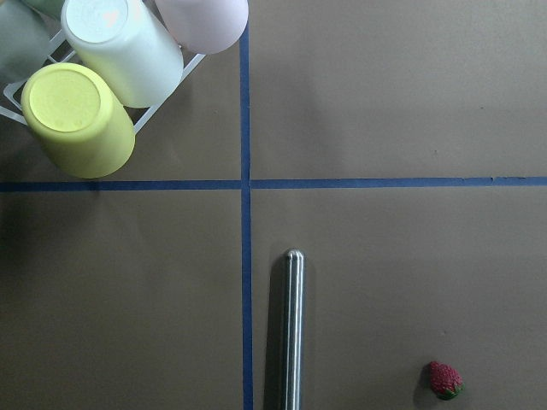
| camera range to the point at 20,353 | 0.400 meters |
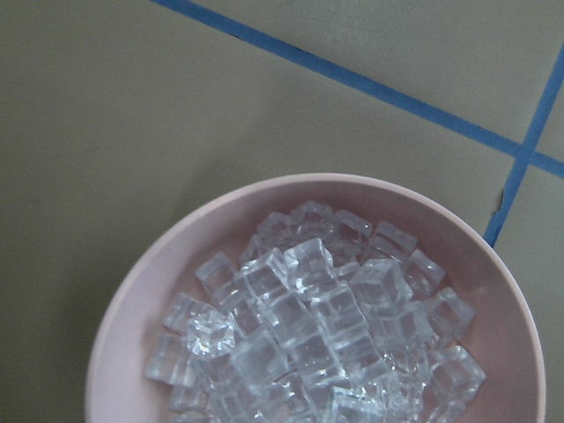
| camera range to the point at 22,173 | 0.265 meters |
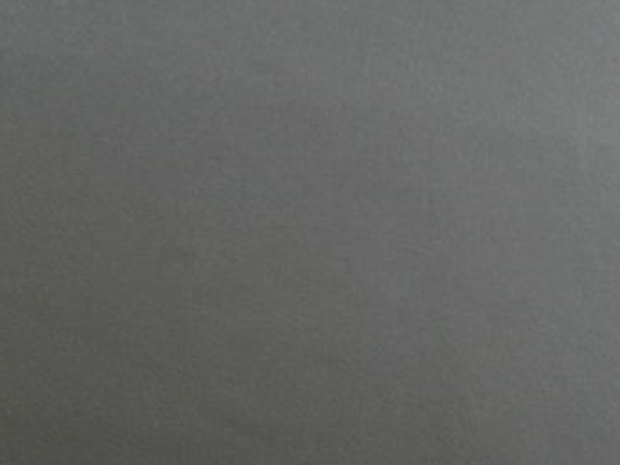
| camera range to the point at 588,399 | 0.162 meters |
